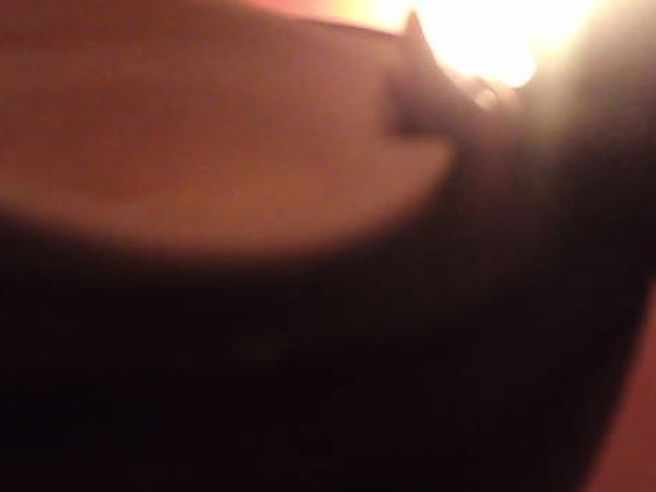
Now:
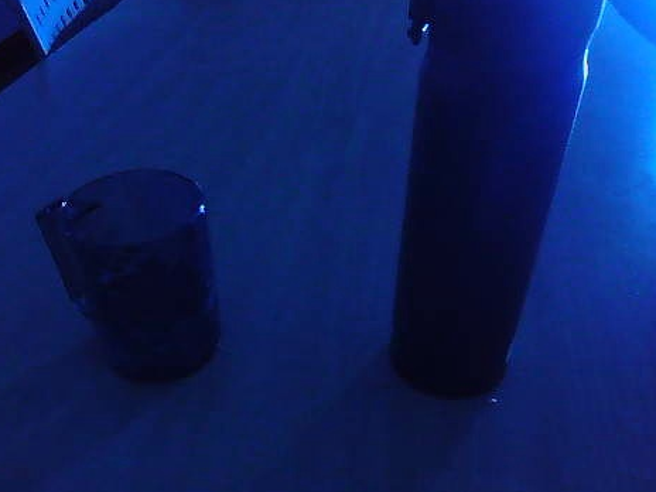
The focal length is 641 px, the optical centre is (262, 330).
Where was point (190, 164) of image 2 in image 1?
out of view
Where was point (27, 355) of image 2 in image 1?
out of view
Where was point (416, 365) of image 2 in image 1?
out of view
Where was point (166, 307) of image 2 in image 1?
out of view
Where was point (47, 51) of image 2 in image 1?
out of view
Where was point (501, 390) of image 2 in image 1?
out of view
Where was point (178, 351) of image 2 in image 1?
out of view
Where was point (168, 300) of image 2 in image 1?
out of view
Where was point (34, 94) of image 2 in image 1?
out of view
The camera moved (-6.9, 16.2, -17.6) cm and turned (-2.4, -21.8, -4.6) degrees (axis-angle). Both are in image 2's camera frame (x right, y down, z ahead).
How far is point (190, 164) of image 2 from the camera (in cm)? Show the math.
Same point in image 1: out of view, so can't triangulate
Depth by eye ~ 57.0 cm
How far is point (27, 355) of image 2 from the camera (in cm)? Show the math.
Same point in image 1: out of view, so can't triangulate
Depth by eye ~ 40.3 cm
